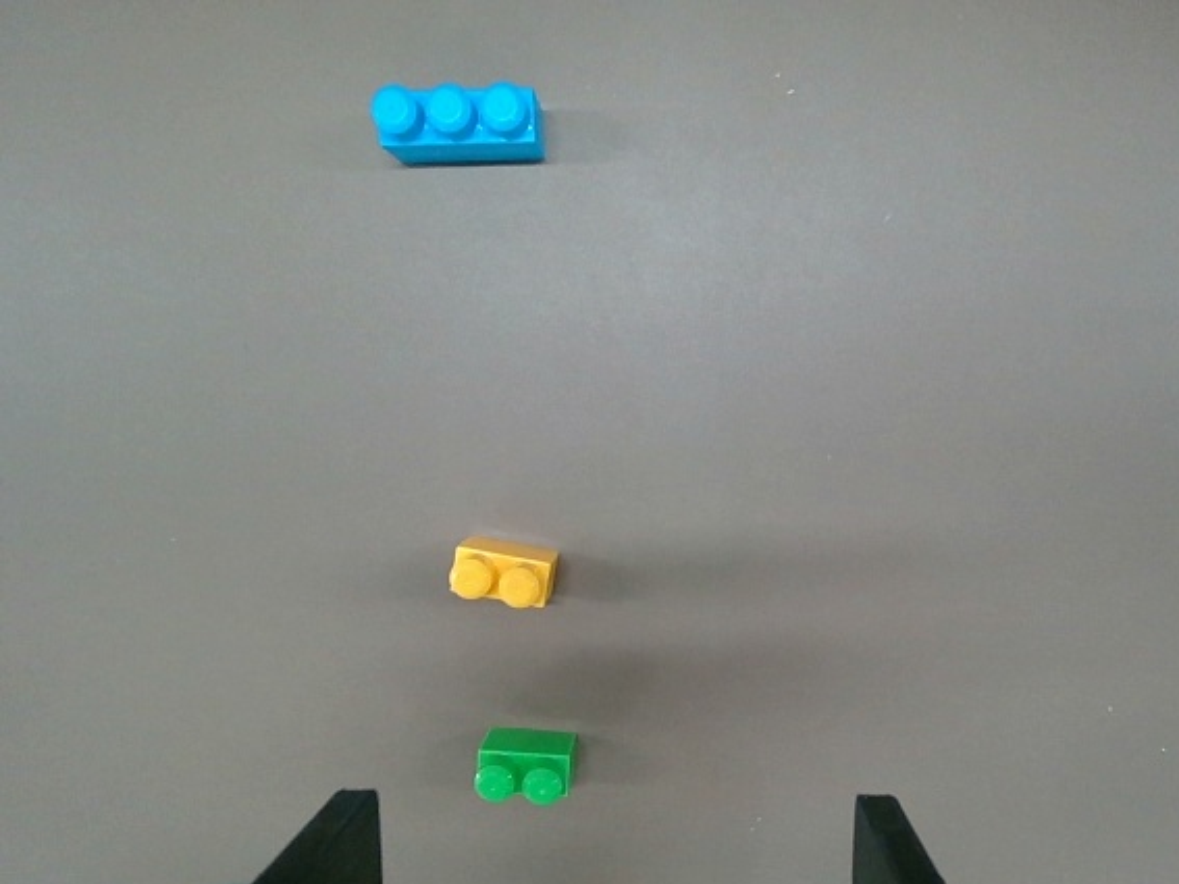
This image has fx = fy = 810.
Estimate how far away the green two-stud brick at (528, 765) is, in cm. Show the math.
Actual span: about 6.6 cm
Edge pixels: (476, 762), (573, 769)
Span in pixels = sqrt((573 - 476)^2 + (769 - 762)^2) = 97 px
Distance from the camera = focal length * actual span / span in pixels = 810 * 6.6 / 97 = 55.1 cm
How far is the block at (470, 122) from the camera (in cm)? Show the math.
Actual span: about 9.7 cm
Edge pixels: (377, 124), (541, 121)
Span in pixels = sqrt((541 - 377)^2 + (124 - 121)^2) = 164 px
Distance from the camera = focal length * actual span / span in pixels = 810 * 9.7 / 164 = 47.9 cm
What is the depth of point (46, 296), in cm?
53.3
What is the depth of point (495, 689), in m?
0.58
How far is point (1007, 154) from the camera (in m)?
0.52
